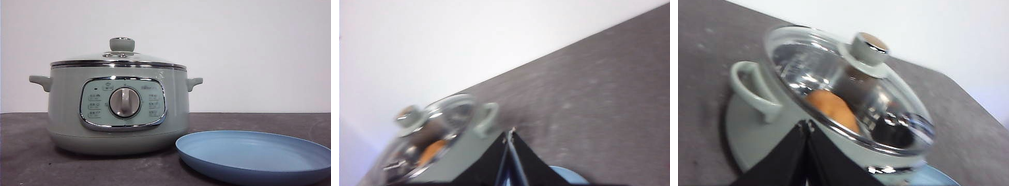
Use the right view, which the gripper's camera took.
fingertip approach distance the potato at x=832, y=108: 209 mm
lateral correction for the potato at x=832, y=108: right 33 mm
